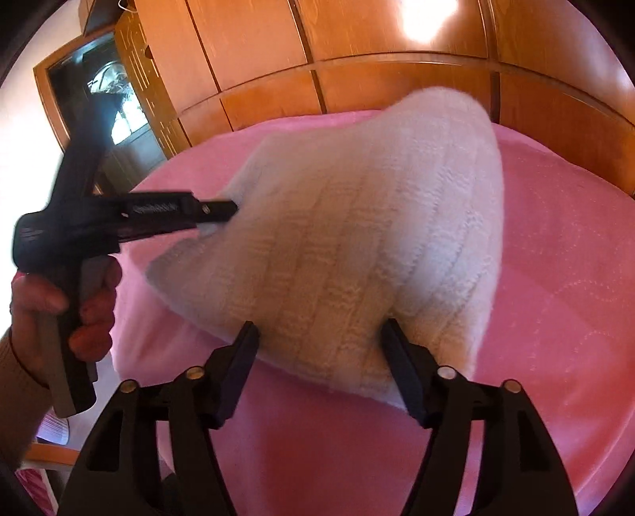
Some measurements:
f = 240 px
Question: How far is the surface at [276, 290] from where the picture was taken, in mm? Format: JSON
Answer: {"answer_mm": 127}

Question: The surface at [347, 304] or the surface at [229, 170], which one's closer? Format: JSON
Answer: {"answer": "surface at [347, 304]"}

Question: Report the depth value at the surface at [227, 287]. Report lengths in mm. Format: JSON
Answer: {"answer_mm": 140}

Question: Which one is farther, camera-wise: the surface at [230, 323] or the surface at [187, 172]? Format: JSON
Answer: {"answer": "surface at [187, 172]"}

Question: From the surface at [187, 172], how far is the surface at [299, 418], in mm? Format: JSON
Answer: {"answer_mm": 457}

